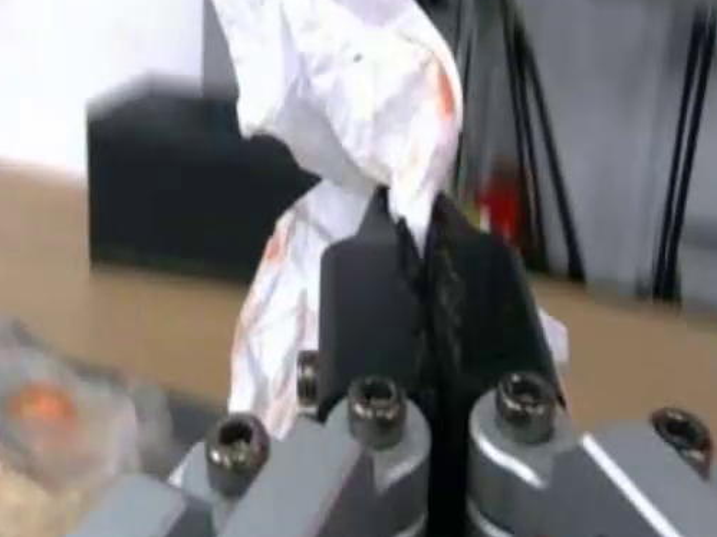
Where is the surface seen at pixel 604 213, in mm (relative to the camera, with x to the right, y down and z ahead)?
(966, -164, 2769)

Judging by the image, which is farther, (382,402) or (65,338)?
(65,338)

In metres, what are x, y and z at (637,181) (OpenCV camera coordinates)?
(1.073, -0.252, 2.706)

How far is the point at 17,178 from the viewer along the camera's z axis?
683 mm

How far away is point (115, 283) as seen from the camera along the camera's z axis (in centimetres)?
52.6

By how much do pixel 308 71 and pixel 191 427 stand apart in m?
0.279

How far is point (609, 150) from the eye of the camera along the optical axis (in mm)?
2704

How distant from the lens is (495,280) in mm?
122

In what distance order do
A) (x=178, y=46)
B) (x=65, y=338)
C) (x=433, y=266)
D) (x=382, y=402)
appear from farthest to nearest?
1. (x=178, y=46)
2. (x=65, y=338)
3. (x=433, y=266)
4. (x=382, y=402)

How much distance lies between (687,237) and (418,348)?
2.853 m

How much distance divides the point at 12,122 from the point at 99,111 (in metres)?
0.260

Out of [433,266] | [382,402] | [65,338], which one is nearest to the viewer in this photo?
[382,402]

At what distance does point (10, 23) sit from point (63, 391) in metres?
0.516

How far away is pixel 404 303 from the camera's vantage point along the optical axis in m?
0.119

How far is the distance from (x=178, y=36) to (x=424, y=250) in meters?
0.574

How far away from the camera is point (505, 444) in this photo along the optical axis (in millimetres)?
94

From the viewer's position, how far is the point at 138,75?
0.675 metres

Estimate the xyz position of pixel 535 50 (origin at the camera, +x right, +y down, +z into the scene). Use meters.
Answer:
(0.679, -0.628, 2.682)

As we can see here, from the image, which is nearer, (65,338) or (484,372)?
(484,372)

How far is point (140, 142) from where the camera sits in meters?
0.512

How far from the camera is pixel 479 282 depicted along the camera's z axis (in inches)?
4.79

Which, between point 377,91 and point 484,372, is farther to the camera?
point 377,91

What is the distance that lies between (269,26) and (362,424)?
3.14 inches
